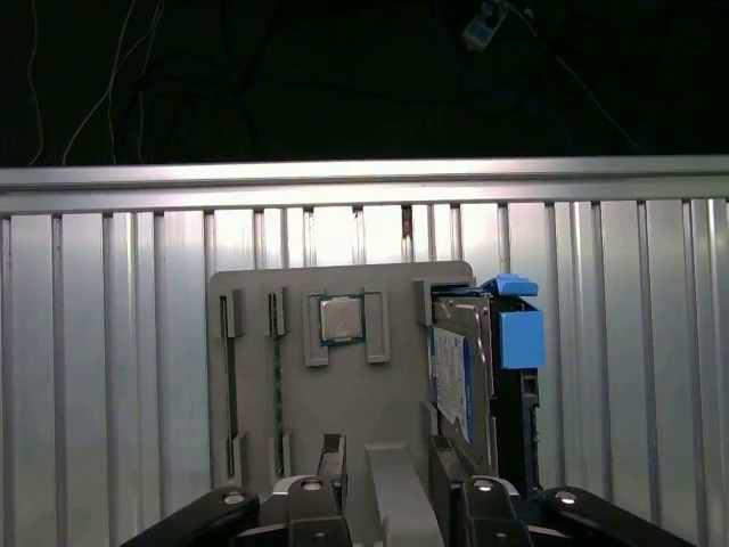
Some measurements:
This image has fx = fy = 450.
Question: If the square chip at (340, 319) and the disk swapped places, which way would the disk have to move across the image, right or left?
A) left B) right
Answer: A

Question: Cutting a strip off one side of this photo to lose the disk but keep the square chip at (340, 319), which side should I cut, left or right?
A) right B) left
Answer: A

